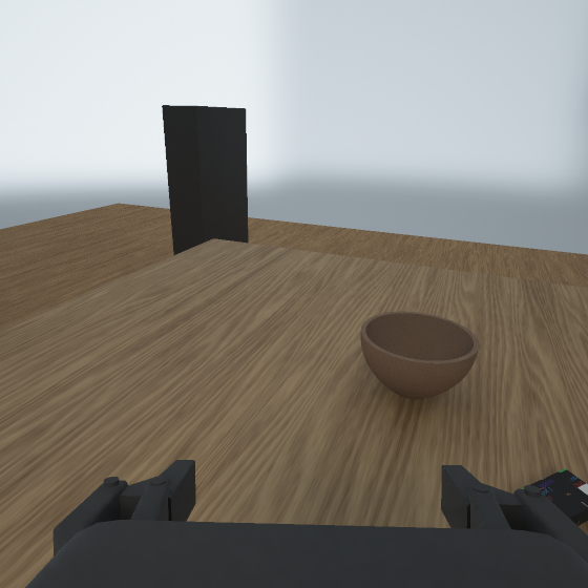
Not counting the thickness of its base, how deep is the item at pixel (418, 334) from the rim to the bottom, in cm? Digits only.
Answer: 6.0
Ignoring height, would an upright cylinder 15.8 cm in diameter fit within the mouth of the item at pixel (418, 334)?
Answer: no
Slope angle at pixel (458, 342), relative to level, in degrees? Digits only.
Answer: 78
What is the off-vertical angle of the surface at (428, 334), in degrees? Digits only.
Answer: 17
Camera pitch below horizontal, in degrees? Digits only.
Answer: 22
